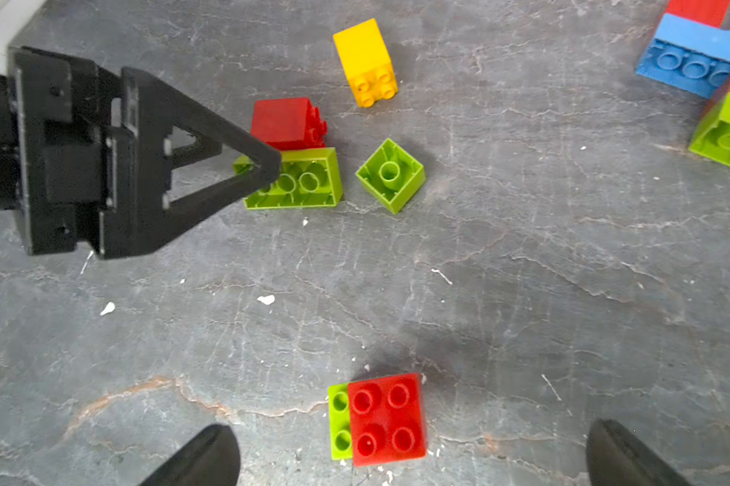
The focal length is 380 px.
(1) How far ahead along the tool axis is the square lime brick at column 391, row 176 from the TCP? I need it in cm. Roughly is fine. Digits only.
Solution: 17
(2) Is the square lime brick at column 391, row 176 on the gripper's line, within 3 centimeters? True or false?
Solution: true
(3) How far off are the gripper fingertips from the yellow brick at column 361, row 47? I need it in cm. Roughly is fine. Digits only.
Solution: 24
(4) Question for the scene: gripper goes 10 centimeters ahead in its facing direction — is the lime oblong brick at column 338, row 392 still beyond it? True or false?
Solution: false
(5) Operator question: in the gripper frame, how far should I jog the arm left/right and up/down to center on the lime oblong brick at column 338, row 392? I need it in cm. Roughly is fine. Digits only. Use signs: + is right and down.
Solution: (-4, 6)
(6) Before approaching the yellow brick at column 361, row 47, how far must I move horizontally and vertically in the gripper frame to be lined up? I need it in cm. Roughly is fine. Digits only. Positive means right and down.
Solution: (-4, -8)
